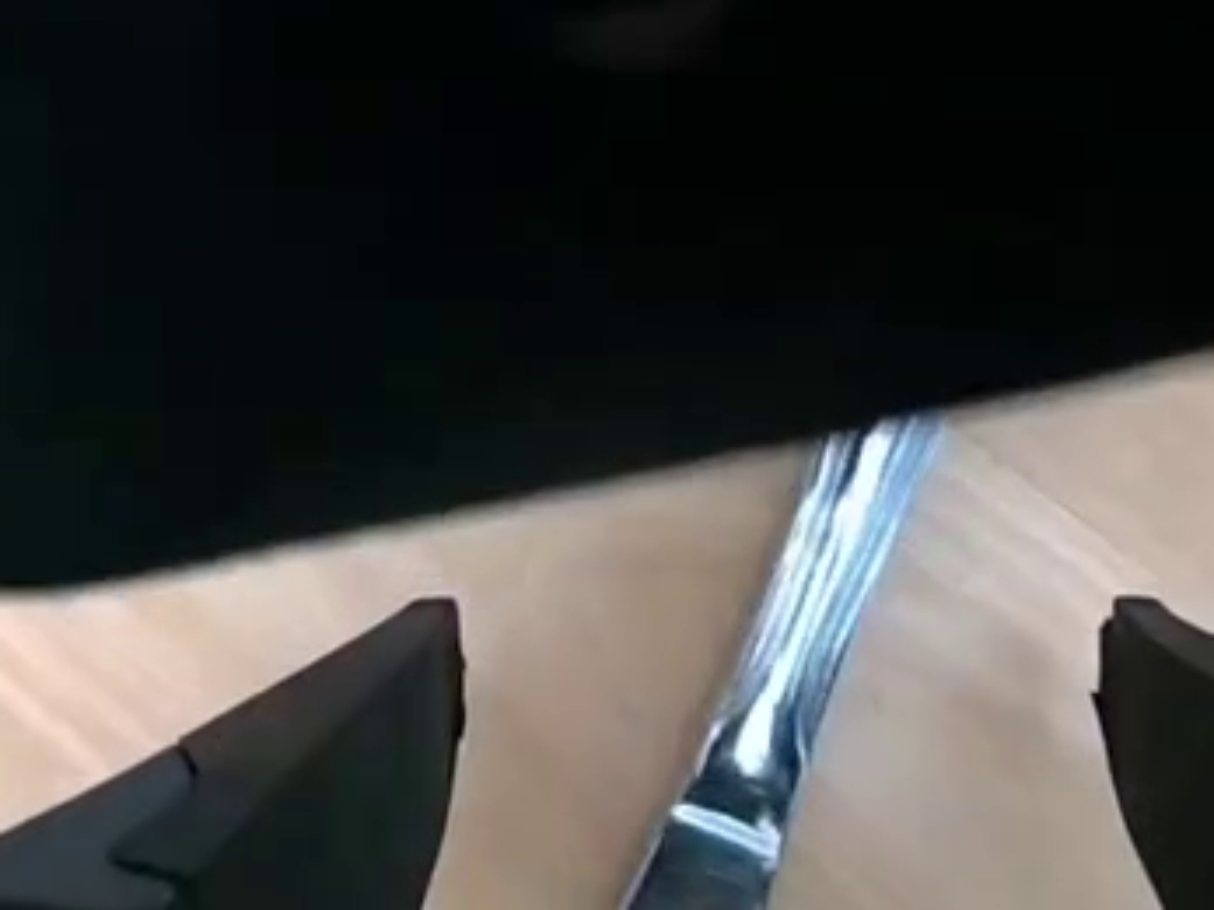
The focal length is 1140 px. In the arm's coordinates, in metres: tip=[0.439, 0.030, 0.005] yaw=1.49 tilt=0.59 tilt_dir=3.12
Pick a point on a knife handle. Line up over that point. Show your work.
Knife handle: at (785, 656)
Going straight down, the gripper lands at: (775, 630)
Gap right in the picture ≈ 0.001 m
Gap up in the picture ≈ -0.002 m
Picture right, in the arm's axes = (cos(yaw), sin(yaw)) = (cos(1.49), sin(1.49)) = (0.081, 0.997)
Picture up, in the arm's axes = (-sin(yaw), cos(yaw)) = (-0.997, 0.081)
Move = gap right × picture right + gap up × picture up = 0.001 × (0.081, 0.997) + (-0.002) × (-0.997, 0.081) = (0.002, 0.001) m
New position = tip + move = (0.439, 0.030) + (0.002, 0.001) = (0.441, 0.031) m
Distance to move = √(0.002² + 0.001²) = 0.002 m
Lined up to begin with (within 0.02 m)? 0.002 < 0.02, so yes
